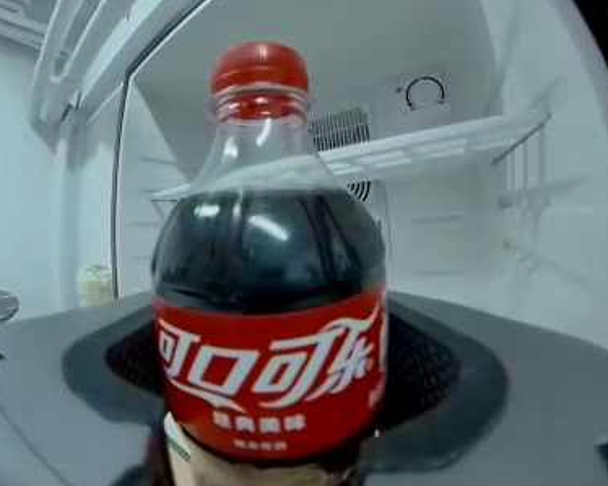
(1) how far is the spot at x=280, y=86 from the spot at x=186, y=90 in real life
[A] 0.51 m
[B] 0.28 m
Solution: [B]
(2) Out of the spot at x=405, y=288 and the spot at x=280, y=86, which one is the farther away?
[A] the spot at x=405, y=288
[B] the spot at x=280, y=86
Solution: [A]
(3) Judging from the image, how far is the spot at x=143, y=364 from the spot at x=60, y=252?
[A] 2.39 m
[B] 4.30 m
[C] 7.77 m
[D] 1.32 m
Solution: [A]
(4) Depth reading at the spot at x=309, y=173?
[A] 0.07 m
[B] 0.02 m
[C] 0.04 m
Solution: [A]
